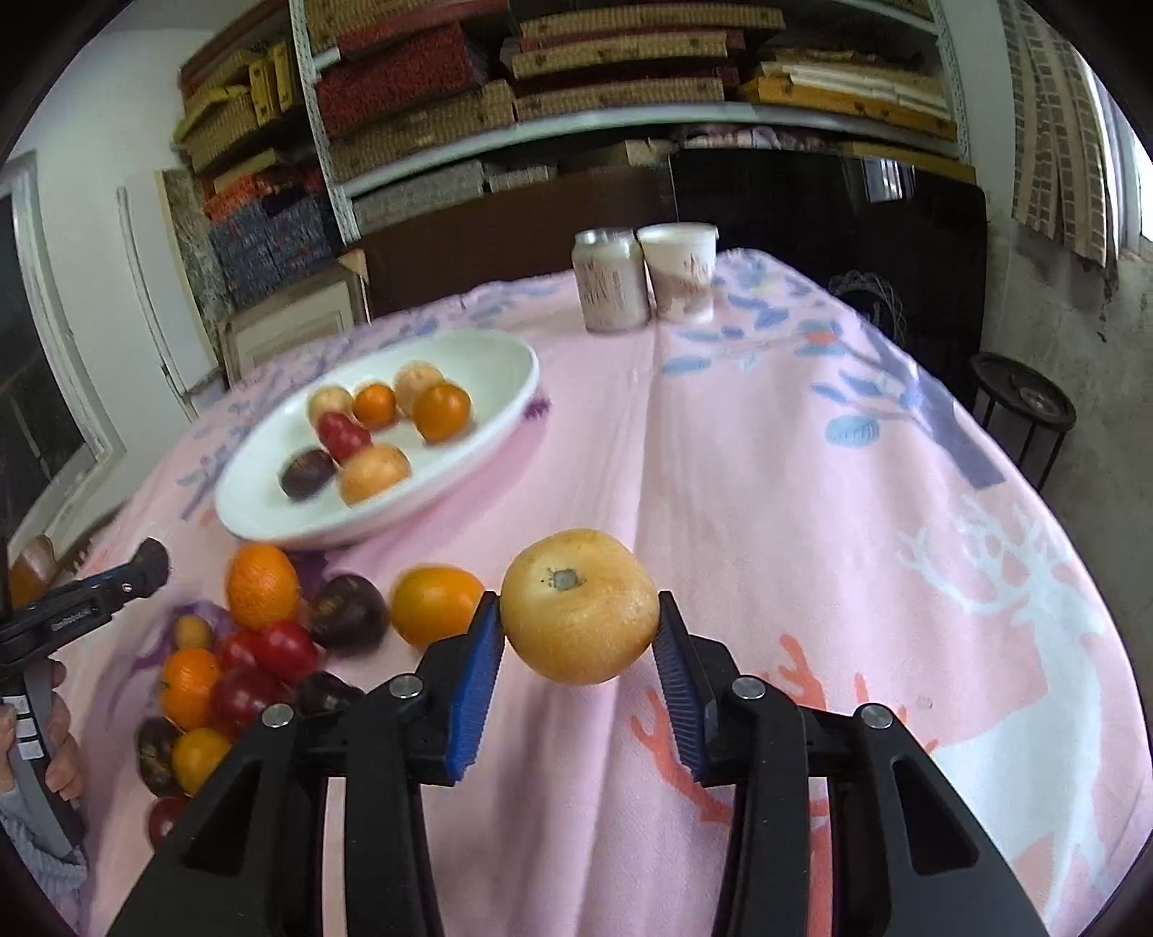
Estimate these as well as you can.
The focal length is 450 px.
- For a two-finger grasp, how wide is the pale yellow-orange fruit located at x=581, y=605? No need to be exact.
- 4 cm.
- depth from camera for the pale yellow-orange fruit located at x=581, y=605
No need to be exact.
- 10 cm.
